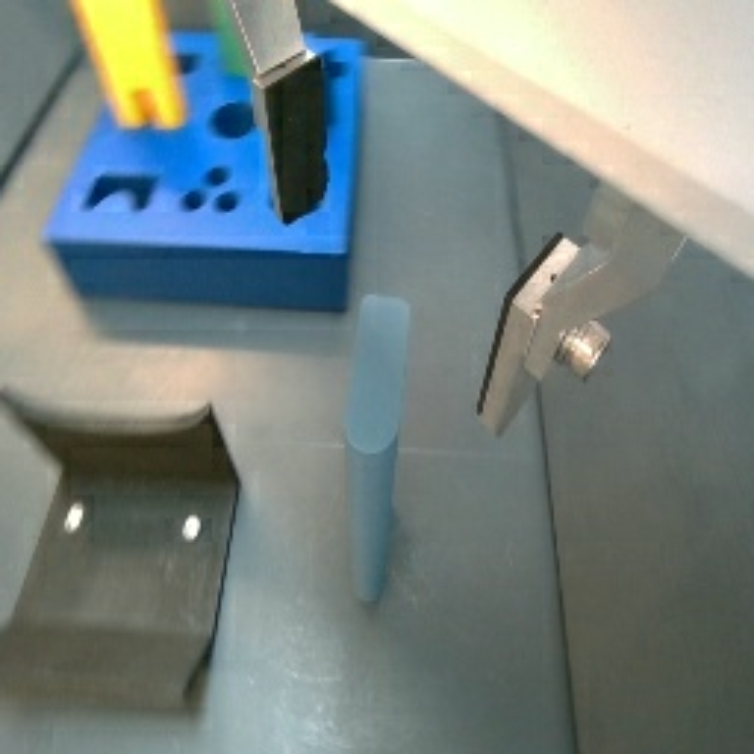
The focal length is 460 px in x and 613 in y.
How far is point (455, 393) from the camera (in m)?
0.343
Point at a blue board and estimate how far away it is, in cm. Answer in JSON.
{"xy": [187, 213], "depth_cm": 34.9}
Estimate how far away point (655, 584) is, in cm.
23.8
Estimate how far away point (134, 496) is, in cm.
29.8
